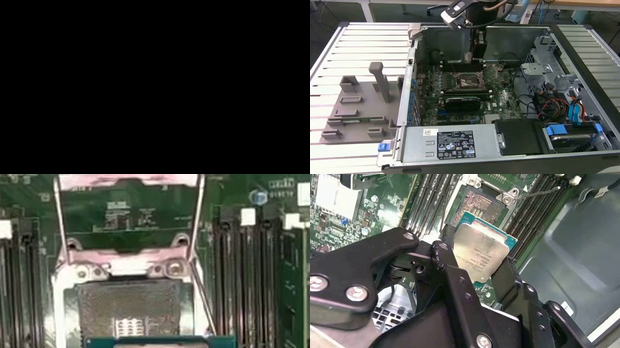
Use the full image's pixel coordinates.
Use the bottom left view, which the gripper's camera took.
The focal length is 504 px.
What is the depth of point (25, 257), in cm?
25.2
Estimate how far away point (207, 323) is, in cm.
25.8
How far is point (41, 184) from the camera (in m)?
0.25
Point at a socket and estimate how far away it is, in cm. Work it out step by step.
Pixel: (130, 313)
Edge pixels: (79, 315), (180, 303)
Span in pixels = √((180 − 79)² + (315 − 303)²) = 102 px
Real span ≈ 5.1 cm
Distance = focal length × real span / span in pixels = 504 × 5.1 / 102 = 25.2 cm
